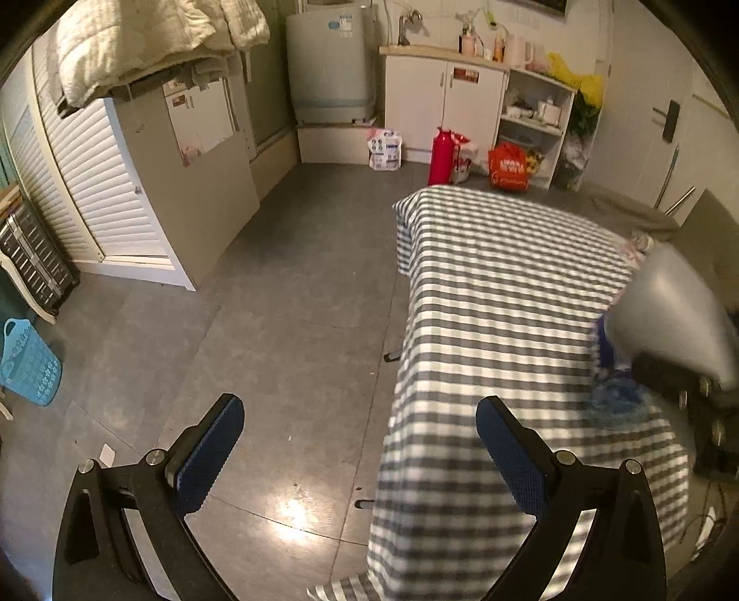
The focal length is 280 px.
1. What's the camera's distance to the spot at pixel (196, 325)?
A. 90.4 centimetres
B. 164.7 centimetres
A. 90.4 centimetres
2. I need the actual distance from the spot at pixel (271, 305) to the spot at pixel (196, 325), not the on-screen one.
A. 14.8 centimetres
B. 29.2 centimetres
B. 29.2 centimetres
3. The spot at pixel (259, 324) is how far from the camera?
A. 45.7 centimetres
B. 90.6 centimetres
B. 90.6 centimetres
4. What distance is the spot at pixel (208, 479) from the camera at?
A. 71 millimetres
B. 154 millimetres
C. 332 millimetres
A. 71 millimetres
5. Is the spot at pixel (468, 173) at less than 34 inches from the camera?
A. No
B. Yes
A. No
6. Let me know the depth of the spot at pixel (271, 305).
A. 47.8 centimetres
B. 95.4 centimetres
B. 95.4 centimetres
